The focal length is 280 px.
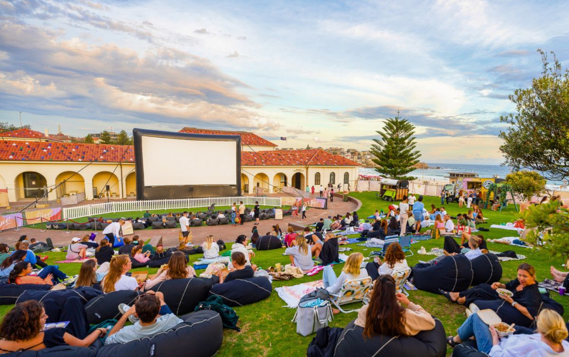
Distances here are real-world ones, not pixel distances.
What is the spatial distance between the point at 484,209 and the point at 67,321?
2230 cm

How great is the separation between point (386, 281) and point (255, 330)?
2469mm

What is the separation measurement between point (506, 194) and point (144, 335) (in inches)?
892

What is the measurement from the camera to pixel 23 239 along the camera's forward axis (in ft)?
27.2

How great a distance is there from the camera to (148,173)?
22531 mm

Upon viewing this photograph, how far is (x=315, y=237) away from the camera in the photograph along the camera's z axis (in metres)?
7.94

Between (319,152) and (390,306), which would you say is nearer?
(390,306)

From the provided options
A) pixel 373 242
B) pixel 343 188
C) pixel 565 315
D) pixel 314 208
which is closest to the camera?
pixel 565 315

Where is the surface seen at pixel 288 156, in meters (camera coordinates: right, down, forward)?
(0.41, -2.51, 33.19)

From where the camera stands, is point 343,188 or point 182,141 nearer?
point 182,141

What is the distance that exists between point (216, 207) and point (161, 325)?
61.3 feet

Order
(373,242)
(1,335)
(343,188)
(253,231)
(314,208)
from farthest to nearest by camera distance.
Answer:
(343,188) > (314,208) > (253,231) > (373,242) > (1,335)

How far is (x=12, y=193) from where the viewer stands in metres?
22.8

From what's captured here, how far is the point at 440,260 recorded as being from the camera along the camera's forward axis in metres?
5.43

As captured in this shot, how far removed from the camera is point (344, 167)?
33719mm

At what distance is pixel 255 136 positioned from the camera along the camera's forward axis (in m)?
39.6

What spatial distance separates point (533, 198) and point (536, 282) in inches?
887

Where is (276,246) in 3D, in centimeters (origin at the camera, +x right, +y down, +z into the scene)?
(-28, 246, 1038)

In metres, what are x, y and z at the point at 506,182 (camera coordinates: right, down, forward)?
(14.80, 0.27, 19.03)

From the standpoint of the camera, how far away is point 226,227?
50.4 ft

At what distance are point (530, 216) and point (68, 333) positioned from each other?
191 inches

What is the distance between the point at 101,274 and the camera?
6035mm

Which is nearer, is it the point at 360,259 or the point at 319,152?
the point at 360,259
